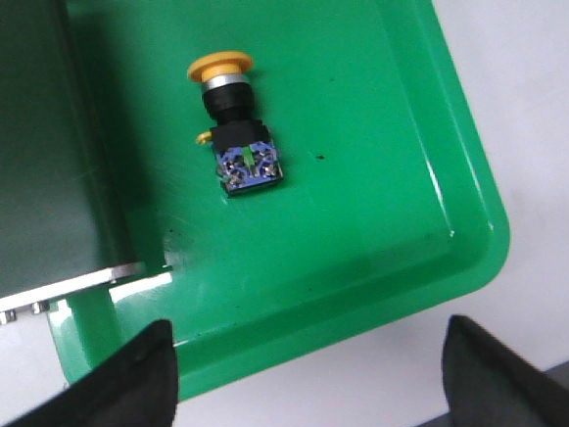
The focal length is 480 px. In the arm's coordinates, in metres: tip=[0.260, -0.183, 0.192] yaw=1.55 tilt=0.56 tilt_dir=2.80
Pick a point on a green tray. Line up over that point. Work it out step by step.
Green tray: pixel (382, 225)
Where the gripper would land: (267, 328)
Gap right in the image: about 0.078 m
Gap up in the image: about 0.062 m
Image right, in the arm's axes = (cos(yaw), sin(yaw)) = (cos(1.55), sin(1.55)) = (0.021, 1.000)
Image up, in the arm's axes = (-sin(yaw), cos(yaw)) = (-1.000, 0.021)
Move = gap right * image right + gap up * image up = 0.078 * (0.021, 1.000) + 0.062 * (-1.000, 0.021) = (-0.060, 0.079) m
Target = tip + move = (0.260, -0.183) + (-0.060, 0.079) = (0.200, -0.104) m
Length of the move = sqrt((-0.060)^2 + 0.079^2) = 0.099 m
Lined up to begin with (within 0.02 m)? 0.099 >= 0.02, so no
